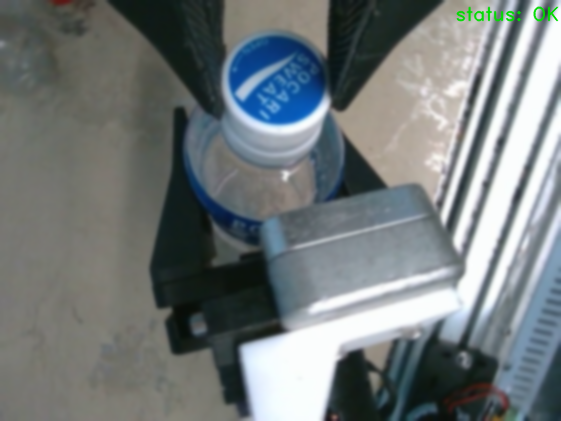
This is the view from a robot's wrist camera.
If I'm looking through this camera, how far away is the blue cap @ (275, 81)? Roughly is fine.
3 inches, roughly.
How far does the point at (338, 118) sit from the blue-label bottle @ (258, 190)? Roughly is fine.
About 9 inches apart.
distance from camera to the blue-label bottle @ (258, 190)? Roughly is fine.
Its depth is about 5 inches.
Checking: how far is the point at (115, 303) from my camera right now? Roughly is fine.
It's about 16 inches away.
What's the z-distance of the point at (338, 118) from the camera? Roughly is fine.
About 13 inches from the camera.
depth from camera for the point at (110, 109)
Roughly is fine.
It's roughly 14 inches from the lens.
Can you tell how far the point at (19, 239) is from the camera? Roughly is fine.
About 16 inches.
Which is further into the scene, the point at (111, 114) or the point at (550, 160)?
The point at (111, 114) is deeper.
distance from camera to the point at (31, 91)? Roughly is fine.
It's 15 inches away.
